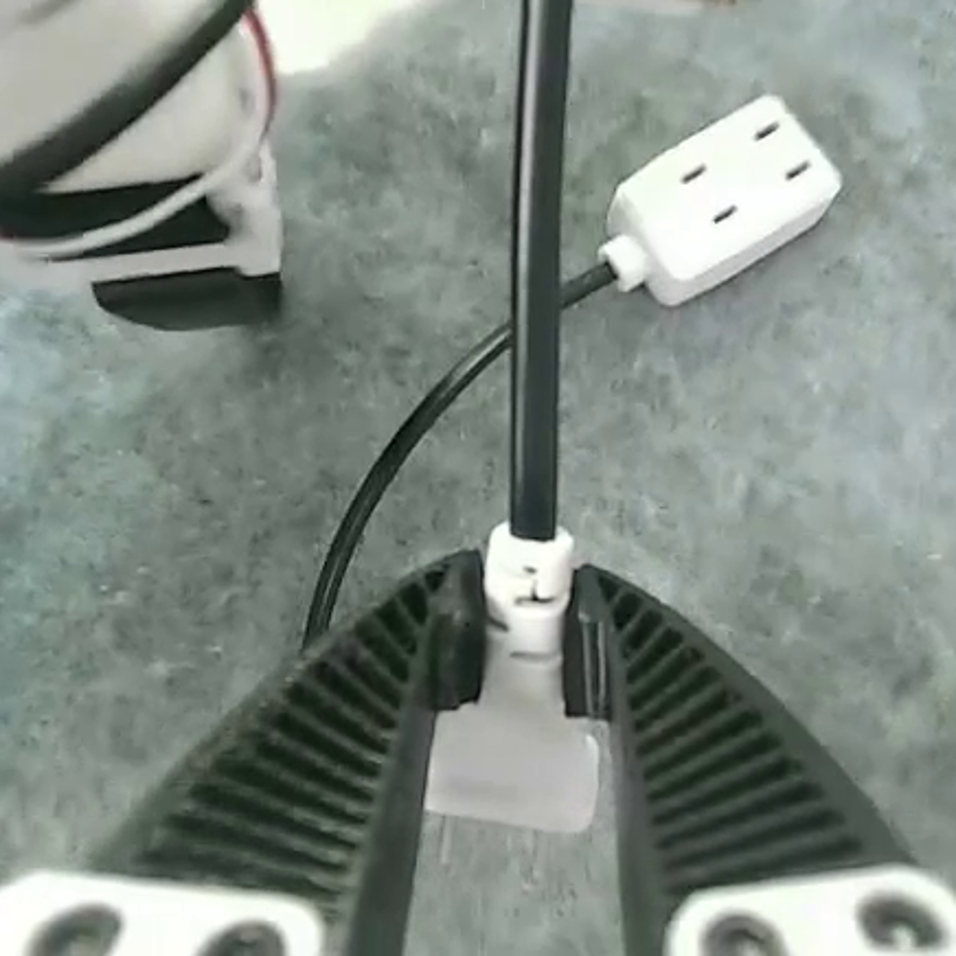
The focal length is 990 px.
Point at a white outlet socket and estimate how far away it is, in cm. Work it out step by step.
Location: (724, 200)
Edges: (685, 141), (759, 259)
Size in pixels = sqrt((759 - 685)^2 + (259 - 141)^2) = 139 px
Actual size ≈ 3.2 cm
Depth = focal length * actual size / size in pixels = 990 * 3.2 / 139 = 22.8 cm
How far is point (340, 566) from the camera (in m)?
0.22
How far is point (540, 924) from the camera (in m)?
0.21
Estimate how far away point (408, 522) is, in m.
0.23
